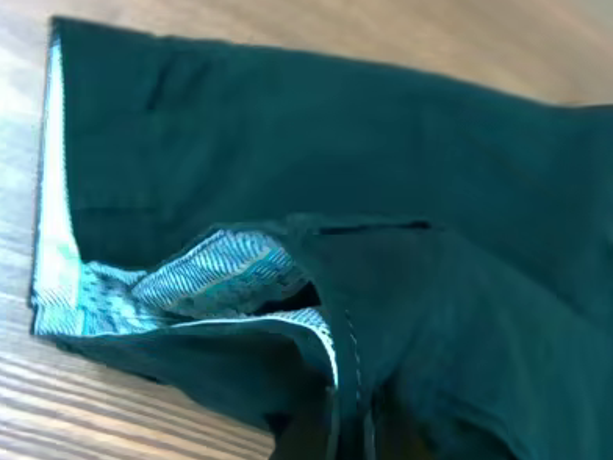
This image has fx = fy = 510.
**Question:** Tell me which of the surface at column 107, row 79 and the surface at column 394, row 188 sits nearer to the lens.
**Answer:** surface at column 107, row 79

**Question:** Kindly provide the distance between the surface at column 107, row 79 and the surface at column 394, row 188. (Unit: centimeters) Leave out the unit.
**Answer:** 21.0

**Question:** From the camera, how far is the surface at column 172, row 113 (centimeters)? Leave out the unit.
**Answer:** 33.5

**Question:** Quick sanity check: the surface at column 305, row 38 more than 53 cm out from the camera? Write 1 for yes and 0 for no.
**Answer:** 0

